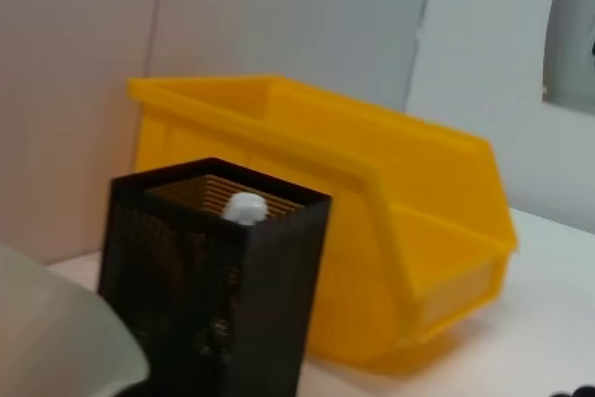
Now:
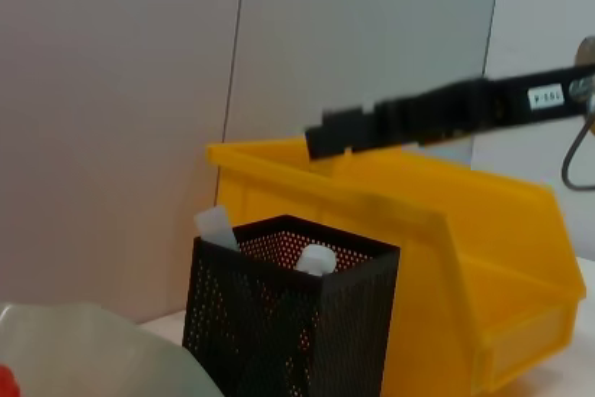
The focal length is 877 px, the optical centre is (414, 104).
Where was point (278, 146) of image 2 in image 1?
[206, 84]
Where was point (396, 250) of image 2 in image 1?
[327, 199]
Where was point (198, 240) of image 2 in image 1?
[116, 181]
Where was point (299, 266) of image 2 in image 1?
[226, 213]
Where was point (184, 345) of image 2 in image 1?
[98, 292]
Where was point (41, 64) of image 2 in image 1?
out of view
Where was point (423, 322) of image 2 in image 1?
[353, 272]
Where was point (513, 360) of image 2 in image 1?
[443, 311]
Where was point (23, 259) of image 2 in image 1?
out of view
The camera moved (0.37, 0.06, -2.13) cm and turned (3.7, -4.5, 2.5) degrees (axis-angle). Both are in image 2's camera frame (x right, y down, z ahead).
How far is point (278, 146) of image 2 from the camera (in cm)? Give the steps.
In image 1: (206, 84)
Lens distortion: small
Without the rotation = (206, 84) rotated by (-3.7, 4.5, -2.5) degrees = (278, 148)
Parallax in y = 148 − 146 = 2 px, too small to triangulate
Estimated depth ≈ 60.7 cm
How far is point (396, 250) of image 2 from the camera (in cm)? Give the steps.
In image 1: (327, 199)
Lens distortion: small
Without the rotation = (327, 199) rotated by (-3.7, 4.5, -2.5) degrees = (401, 258)
Parallax in y = 258 − 250 = 8 px, too small to triangulate
Estimated depth ≈ 42.7 cm
